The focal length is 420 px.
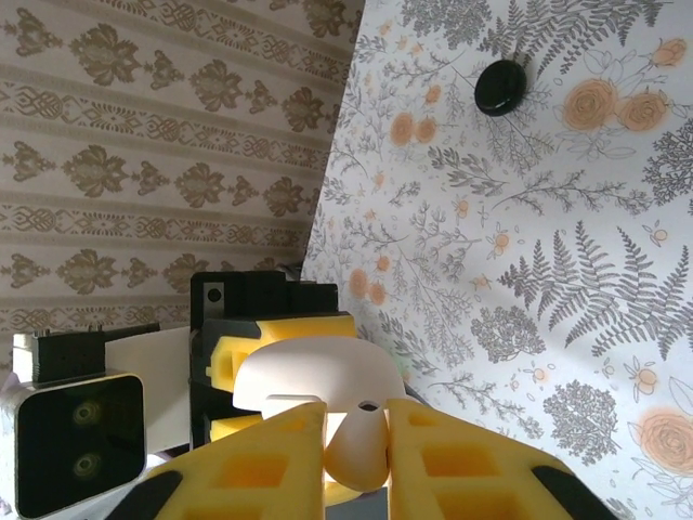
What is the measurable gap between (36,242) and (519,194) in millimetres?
578

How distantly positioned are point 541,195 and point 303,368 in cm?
32.2

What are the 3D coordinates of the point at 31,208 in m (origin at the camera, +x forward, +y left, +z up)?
(0.521, 0.396, 0.064)

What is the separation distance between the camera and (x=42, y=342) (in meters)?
0.152

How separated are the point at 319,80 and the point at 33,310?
1.723 feet

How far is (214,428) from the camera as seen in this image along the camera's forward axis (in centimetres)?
15.5

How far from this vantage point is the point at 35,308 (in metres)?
0.564

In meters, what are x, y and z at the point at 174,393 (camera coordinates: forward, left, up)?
(0.187, 0.078, -0.059)

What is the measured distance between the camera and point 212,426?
15.6cm

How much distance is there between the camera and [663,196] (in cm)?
29.1

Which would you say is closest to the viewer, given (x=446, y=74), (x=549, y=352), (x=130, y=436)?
(x=130, y=436)

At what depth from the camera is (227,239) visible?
68.0cm

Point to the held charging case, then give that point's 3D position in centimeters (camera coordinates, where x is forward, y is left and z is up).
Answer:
(314,375), at (10.3, 0.9, -2.8)

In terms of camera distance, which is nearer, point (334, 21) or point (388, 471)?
point (388, 471)

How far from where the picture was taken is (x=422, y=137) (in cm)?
47.9

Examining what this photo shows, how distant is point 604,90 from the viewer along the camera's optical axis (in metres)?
0.323

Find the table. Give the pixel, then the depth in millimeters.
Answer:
(606, 324), 318 millimeters

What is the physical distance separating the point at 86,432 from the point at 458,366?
1.150 ft

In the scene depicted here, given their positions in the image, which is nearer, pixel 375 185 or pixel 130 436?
pixel 130 436
